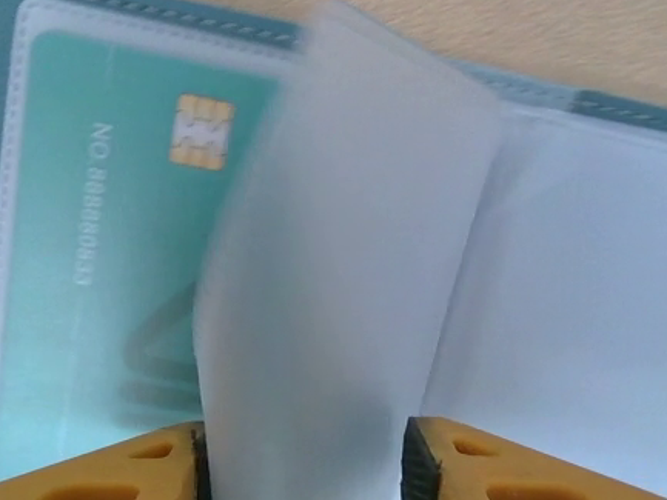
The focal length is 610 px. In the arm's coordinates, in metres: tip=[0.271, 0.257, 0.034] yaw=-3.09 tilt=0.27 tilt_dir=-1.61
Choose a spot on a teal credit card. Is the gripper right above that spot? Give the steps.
Teal credit card: at (131, 136)
Where the gripper would land: (315, 443)
Error right in the image ≈ -0.030 m
Error up in the image ≈ 0.048 m
Image right, in the arm's axes = (cos(yaw), sin(yaw)) = (cos(-3.09), sin(-3.09)) = (-0.999, -0.052)
Image up, in the arm's axes = (-sin(yaw), cos(yaw)) = (0.052, -0.999)
Move = error right · image right + error up · image up = -0.030 · (-0.999, -0.052) + 0.048 · (0.052, -0.999) = (0.032, -0.046) m
New position = tip + move = (0.271, 0.257) + (0.032, -0.046) = (0.303, 0.211) m
Length of the move = √(0.032² + (-0.046)²) = 0.056 m
Lined up (within 0.02 m)? 0.056 ≥ 0.02, so no
